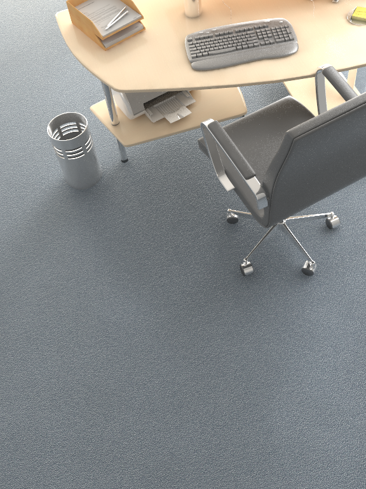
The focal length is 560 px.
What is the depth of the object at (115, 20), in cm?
255.5
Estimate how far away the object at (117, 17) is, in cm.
257.3
